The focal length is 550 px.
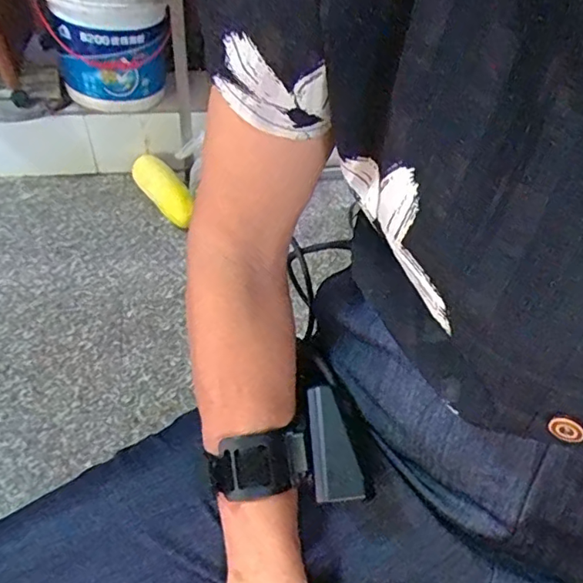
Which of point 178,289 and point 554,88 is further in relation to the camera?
point 178,289

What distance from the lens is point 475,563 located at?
0.33 m

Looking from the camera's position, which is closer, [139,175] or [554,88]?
[554,88]

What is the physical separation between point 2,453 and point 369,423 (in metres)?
0.72

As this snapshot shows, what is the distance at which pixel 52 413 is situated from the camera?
900 millimetres

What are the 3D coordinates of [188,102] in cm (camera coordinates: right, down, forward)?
(-20.7, -38.0, 112.7)

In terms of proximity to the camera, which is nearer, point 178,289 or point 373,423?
point 373,423

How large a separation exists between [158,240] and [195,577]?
89.3 centimetres

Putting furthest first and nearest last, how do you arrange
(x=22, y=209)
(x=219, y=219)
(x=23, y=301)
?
(x=22, y=209) → (x=23, y=301) → (x=219, y=219)

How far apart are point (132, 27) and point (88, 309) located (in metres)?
0.51

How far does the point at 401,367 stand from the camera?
0.32 m

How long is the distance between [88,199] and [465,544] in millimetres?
1085

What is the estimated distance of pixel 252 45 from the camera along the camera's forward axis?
237mm

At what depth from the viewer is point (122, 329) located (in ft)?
3.33

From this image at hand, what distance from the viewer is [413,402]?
0.32 meters

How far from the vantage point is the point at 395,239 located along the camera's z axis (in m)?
0.24

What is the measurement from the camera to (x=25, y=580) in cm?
31.8

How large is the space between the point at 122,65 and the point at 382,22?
0.98 metres

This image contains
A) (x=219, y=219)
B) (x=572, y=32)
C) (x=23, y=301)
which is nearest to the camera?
(x=572, y=32)

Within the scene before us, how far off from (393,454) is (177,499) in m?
0.14

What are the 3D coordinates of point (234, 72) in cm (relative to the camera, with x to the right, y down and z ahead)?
(-2.5, -9.8, 25.0)

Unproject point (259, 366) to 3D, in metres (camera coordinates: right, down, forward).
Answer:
(-0.020, 0.046, 0.336)

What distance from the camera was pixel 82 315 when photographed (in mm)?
1027
